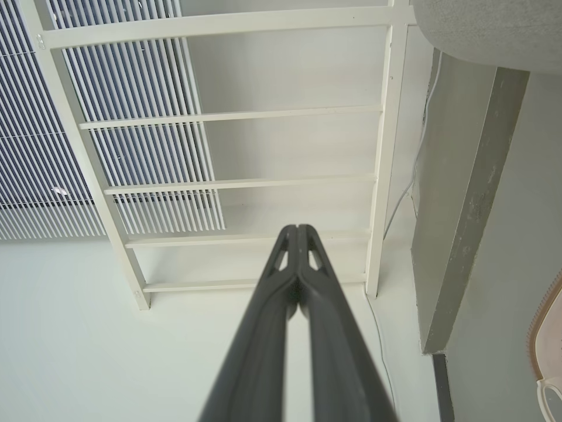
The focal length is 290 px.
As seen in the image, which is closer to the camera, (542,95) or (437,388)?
(542,95)

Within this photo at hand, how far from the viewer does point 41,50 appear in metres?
0.688

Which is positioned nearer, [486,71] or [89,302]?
[486,71]

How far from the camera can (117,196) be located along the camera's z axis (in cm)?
91.6

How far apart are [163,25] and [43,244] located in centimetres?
105.6

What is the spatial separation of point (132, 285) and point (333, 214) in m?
0.790

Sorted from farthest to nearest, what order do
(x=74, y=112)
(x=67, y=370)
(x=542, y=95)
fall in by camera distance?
(x=67, y=370) → (x=74, y=112) → (x=542, y=95)

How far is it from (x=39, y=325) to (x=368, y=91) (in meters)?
1.489

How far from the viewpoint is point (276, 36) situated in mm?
857

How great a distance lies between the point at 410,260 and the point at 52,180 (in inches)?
53.91

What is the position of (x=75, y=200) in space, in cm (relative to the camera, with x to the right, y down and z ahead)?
(-78.4, -4.1, 109.6)

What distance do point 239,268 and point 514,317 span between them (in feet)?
2.744

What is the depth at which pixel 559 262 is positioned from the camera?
503 millimetres

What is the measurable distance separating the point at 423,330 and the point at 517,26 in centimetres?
100.2

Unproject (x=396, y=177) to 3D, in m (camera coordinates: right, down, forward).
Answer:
(0.421, -0.123, 1.026)

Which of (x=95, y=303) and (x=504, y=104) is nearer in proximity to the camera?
(x=504, y=104)

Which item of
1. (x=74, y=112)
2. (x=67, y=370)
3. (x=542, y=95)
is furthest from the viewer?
(x=67, y=370)

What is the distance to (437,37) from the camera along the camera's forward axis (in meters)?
0.323

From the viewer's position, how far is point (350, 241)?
1.086 meters

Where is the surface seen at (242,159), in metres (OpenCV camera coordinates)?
(-0.140, -0.190, 1.062)

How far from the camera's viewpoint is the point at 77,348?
1054 mm

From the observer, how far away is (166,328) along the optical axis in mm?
1056

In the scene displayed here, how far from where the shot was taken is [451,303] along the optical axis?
33.78 inches
